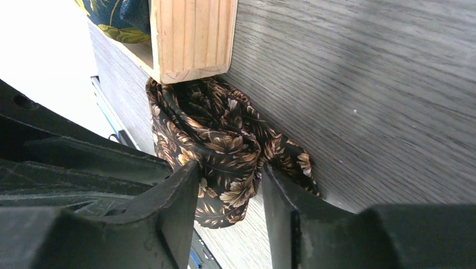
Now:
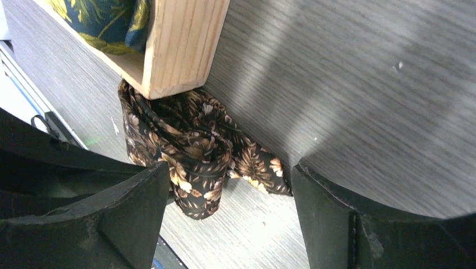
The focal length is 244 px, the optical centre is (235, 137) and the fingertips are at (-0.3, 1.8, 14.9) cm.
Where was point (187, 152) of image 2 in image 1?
[207, 148]
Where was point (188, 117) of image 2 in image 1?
[215, 115]
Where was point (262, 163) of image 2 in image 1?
[289, 158]
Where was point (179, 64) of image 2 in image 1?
[191, 44]
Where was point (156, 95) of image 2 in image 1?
[169, 79]
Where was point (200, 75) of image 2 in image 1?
[220, 59]
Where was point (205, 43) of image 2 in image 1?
[219, 21]
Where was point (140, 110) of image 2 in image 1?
[165, 103]
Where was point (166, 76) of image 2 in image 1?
[177, 58]
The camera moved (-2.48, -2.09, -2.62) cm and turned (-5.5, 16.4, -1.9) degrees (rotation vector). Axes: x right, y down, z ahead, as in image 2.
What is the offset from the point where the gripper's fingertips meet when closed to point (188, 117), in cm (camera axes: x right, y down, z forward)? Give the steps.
In image 1: (215, 115)
Lens distortion: small
Without the rotation = (215, 115) rotated by (5.5, -16.4, 1.9) degrees = (141, 87)
Disparity in x = 141 - 188 = -47 px
Pixels from centre = 141 - 235 = -94 px
Depth = (focal length * move right - pixels from centre * move ahead) / disparity = (244 * (-2.48) - (-94) * (-2.62)) / (-47) = (-605.12 - 246.28) / (-47) = -851.4 / (-47) = 18.1 cm
Right of the camera = (x - centre x) * depth / focal length = (188 - 235) * 18.1 / 244 = -3.5 cm
Down from the camera = (y - centre y) * depth / focal length = (117 - 137) * 18.1 / 244 = -1.5 cm
Offset = (right, down, depth) - fingertips = (-3.5, -1.5, 18.1) - (-0.3, 1.8, 14.9) = (-3.2, -3.3, 3.2) cm
Between the fingers? no
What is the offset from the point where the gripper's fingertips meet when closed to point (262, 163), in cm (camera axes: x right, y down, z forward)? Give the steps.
In image 1: (289, 158)
Lens distortion: small
Without the rotation = (289, 158) rotated by (5.5, -16.4, 1.9) degrees = (218, 135)
Disparity in x = 218 - 262 = -44 px
Pixels from centre = 218 - 235 = -17 px
Depth = (focal length * move right - pixels from centre * move ahead) / disparity = (244 * (-2.48) - (-17) * (-2.62)) / (-44) = (-605.12 - 44.54) / (-44) = -649.66 / (-44) = 14.8 cm
Right of the camera = (x - centre x) * depth / focal length = (262 - 235) * 14.8 / 244 = 1.6 cm
Down from the camera = (y - centre y) * depth / focal length = (163 - 137) * 14.8 / 244 = 1.6 cm
Offset = (right, down, depth) - fingertips = (1.6, 1.6, 14.8) - (-0.3, 1.8, 14.9) = (1.9, -0.2, -0.1) cm
Between the fingers? yes
